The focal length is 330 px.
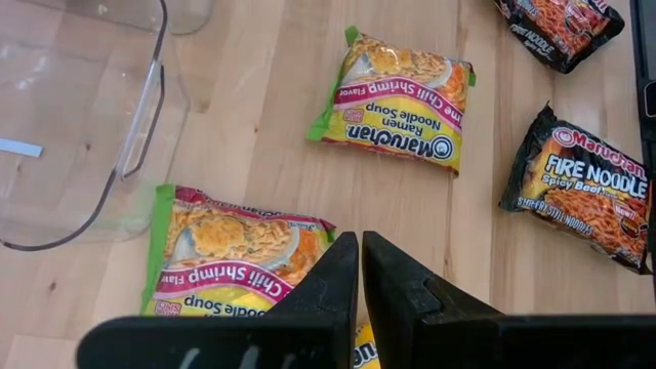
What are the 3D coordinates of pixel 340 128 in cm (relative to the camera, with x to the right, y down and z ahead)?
(0.8, -5.0, 28.4)

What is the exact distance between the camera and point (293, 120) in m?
0.305

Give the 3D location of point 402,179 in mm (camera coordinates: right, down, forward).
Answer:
(67, -7, 311)

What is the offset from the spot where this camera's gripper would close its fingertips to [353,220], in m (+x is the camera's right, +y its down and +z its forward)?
(0.009, 0.011, 0.185)

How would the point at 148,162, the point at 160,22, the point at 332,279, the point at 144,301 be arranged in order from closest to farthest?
the point at 332,279
the point at 144,301
the point at 148,162
the point at 160,22

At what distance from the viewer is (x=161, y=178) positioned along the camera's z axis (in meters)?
0.274

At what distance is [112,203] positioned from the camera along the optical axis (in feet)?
0.865

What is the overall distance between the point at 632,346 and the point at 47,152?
1.143ft

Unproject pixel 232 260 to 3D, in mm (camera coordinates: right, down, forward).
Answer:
(-72, 54, 240)

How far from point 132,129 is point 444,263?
0.296m

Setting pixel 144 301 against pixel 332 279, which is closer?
pixel 332 279

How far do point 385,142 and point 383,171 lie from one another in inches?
1.38

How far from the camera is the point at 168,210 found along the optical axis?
9.79 inches

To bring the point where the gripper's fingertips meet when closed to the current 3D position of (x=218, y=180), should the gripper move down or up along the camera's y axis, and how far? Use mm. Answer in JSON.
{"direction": "up", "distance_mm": 24}

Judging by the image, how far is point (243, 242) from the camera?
24.4 cm

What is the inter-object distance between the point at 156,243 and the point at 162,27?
0.197m

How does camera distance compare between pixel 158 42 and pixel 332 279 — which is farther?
pixel 158 42

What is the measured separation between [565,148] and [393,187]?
17.3cm

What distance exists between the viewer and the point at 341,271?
2.86 inches

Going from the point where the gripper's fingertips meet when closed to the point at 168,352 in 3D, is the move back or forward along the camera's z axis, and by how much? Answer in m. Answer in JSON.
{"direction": "back", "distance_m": 0.074}

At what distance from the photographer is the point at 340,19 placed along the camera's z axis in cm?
33.6

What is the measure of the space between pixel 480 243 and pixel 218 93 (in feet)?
0.911

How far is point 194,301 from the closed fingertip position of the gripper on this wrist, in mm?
174

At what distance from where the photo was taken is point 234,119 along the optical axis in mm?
295

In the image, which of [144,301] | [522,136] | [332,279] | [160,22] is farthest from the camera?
[522,136]

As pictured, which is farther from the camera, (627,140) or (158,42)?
(627,140)

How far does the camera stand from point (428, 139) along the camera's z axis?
0.943 ft
